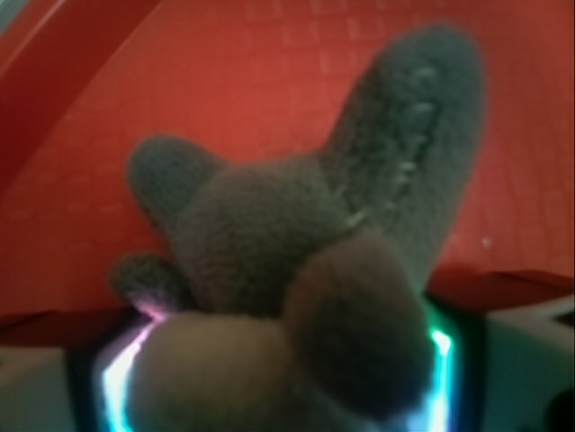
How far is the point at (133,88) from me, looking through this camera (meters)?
Close to 0.080 m.

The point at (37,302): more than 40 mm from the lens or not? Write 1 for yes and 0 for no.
1

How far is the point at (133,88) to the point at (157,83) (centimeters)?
About 0.7 cm apart.

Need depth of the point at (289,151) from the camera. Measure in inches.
The point at (289,151) sits about 3.1 in away.

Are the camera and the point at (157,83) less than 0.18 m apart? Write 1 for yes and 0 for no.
1

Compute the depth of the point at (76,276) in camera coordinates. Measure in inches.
Estimated at 3.1 in.

